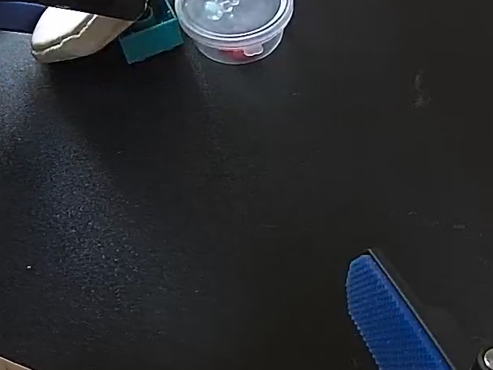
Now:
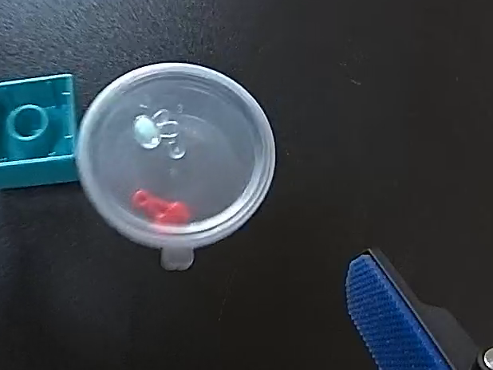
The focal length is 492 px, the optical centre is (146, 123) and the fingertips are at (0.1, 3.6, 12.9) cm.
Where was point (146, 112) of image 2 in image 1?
out of view
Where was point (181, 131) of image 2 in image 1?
[233, 1]
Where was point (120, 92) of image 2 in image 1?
out of view
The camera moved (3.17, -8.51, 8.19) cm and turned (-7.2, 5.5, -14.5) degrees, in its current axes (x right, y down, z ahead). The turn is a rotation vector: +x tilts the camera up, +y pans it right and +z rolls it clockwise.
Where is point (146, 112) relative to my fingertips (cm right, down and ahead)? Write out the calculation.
Same point in image 1: out of view, so can't triangulate
Depth by eye: about 15.6 cm
Right of the camera = (x - centre x) * depth / focal length = (146 - 146) * 15.6 / 492 = 0.0 cm
Down from the camera = (y - centre y) * depth / focal length = (112 - 123) * 15.6 / 492 = -0.3 cm
Offset = (right, down, depth) - fingertips = (0.0, -0.3, 15.6) - (0.1, 3.6, 12.9) = (-0.1, -3.9, 2.7) cm
Is that point where the fingertips would close? no
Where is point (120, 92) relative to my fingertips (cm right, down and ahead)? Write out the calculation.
Same point in image 1: out of view, so can't triangulate
Depth by eye: about 15.7 cm
Right of the camera = (x - centre x) * depth / focal length = (120 - 146) * 15.7 / 492 = -0.8 cm
Down from the camera = (y - centre y) * depth / focal length = (92 - 123) * 15.7 / 492 = -1.0 cm
Offset = (right, down, depth) - fingertips = (-0.8, -1.0, 15.7) - (0.1, 3.6, 12.9) = (-0.9, -4.6, 2.8) cm
Is that point where the fingertips would close? no
